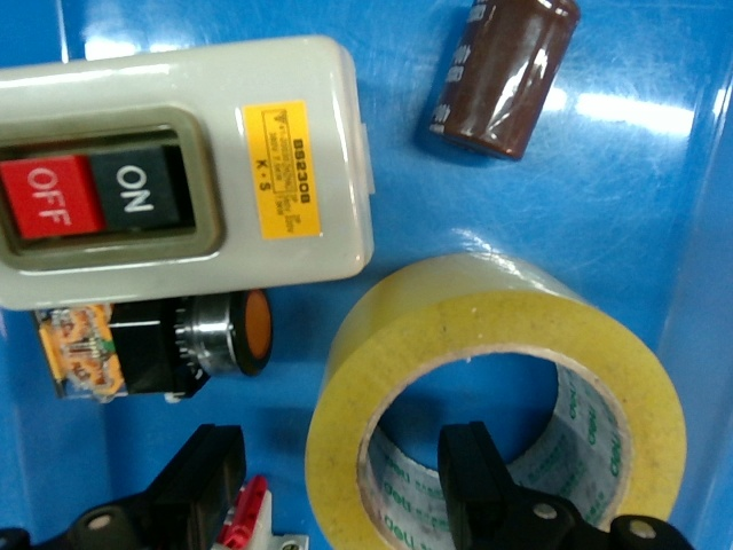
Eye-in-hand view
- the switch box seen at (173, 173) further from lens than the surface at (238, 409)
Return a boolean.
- false
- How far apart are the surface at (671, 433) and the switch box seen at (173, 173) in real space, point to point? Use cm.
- 14.6 cm
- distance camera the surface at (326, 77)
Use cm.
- 9.6 cm
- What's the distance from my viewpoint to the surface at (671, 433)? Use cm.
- 12.3 cm
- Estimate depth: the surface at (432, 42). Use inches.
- 5.5 in
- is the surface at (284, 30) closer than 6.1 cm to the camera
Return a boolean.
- false
